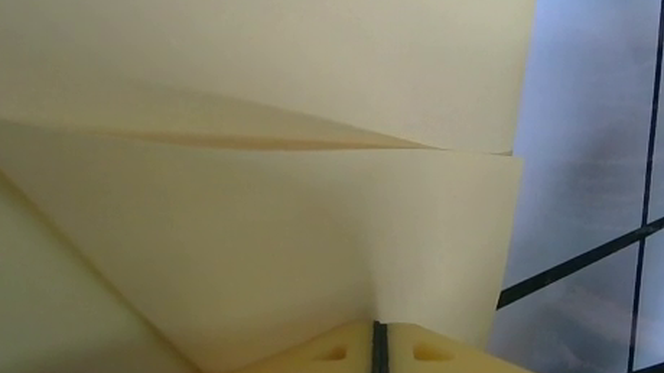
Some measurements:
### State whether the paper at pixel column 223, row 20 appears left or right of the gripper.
Left.

